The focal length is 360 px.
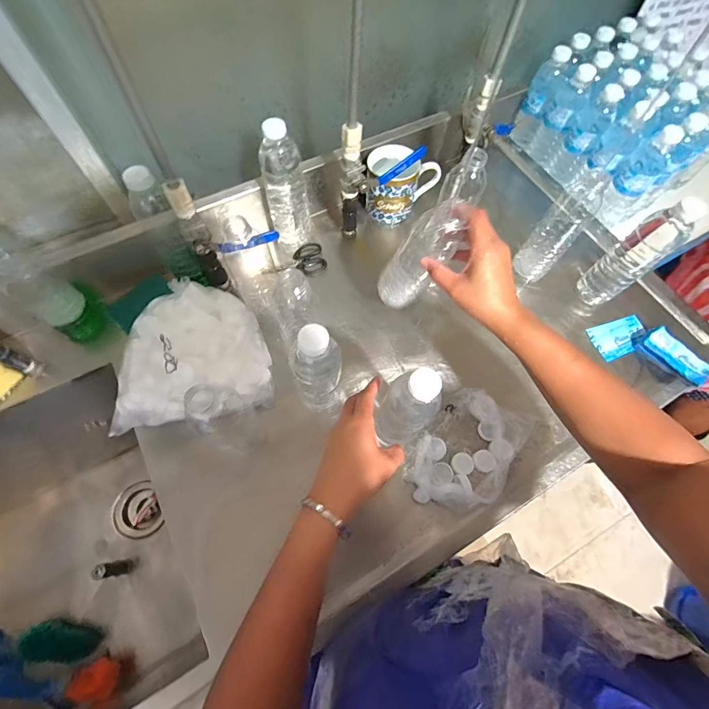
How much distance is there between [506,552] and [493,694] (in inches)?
8.64

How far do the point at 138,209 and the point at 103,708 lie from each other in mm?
863

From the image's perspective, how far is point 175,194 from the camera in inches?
17.39

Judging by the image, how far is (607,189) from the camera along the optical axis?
0.687 meters

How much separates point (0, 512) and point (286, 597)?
97.6 centimetres

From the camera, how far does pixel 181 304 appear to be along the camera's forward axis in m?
0.502

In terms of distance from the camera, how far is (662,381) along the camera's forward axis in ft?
1.922

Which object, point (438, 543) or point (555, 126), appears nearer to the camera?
point (438, 543)

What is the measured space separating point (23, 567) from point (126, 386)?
755 millimetres

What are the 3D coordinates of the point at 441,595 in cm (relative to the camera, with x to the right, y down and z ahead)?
(9.2, 25.4, 38.5)

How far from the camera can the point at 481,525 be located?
494 mm

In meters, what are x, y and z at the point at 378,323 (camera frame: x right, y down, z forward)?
(0.040, -0.053, 0.614)

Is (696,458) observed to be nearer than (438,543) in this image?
Yes

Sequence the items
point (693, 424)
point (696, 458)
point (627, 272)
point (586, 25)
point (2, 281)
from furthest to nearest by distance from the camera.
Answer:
point (693, 424) → point (586, 25) → point (627, 272) → point (2, 281) → point (696, 458)

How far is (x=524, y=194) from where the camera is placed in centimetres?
80.5

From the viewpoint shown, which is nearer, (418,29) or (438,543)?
(438,543)

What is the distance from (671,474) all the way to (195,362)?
1.729ft

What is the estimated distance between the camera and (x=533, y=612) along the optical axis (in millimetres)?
247

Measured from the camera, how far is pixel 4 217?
0.560m

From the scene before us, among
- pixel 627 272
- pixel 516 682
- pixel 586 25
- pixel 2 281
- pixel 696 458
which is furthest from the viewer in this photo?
pixel 586 25

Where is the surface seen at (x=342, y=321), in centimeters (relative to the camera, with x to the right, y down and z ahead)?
(-2.0, -5.6, 61.1)

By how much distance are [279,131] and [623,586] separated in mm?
1628

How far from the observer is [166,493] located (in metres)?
0.474
